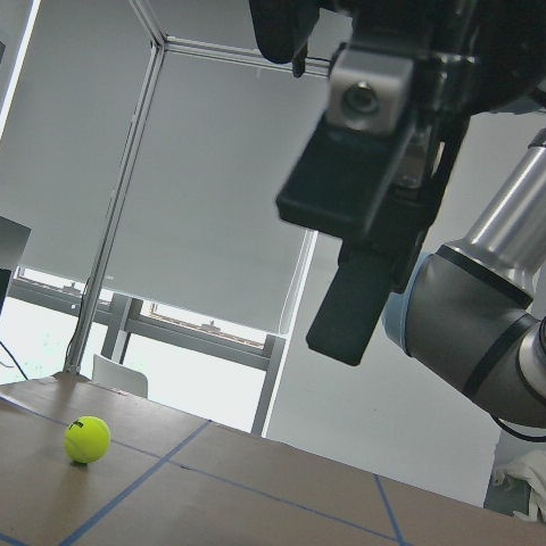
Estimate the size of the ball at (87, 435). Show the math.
True size: about 6.4 cm
Edge pixels: (87, 416), (87, 462)
Apparent size = 462 - 416 = 46 px
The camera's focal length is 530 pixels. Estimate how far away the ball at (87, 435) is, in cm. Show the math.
Depth = focal length * true size / apparent size = 530 * 6.4 / 46 = 73.7 cm
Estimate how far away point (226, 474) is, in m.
0.917
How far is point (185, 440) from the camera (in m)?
1.052
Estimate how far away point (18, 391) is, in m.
1.071
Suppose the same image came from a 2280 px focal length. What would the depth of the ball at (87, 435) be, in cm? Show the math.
Depth = focal length * true size / apparent size = 2280 * 6.4 / 46 = 317.2 cm
